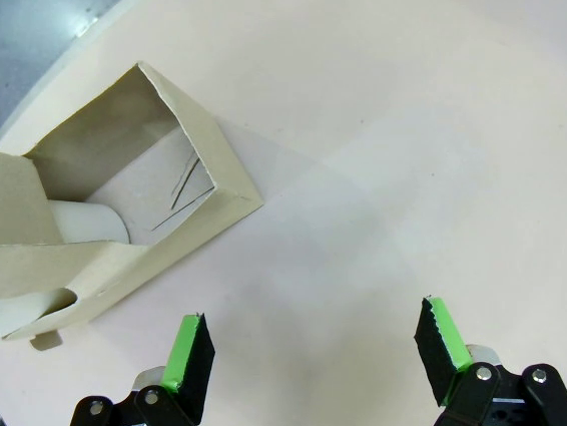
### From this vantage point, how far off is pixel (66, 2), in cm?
104.7 centimeters

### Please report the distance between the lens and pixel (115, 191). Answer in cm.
26.9 centimeters

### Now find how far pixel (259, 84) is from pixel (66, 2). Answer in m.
1.342 meters

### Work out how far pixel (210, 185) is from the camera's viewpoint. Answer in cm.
25.4 centimeters

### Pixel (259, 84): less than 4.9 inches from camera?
no

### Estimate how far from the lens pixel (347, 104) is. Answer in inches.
9.6 inches

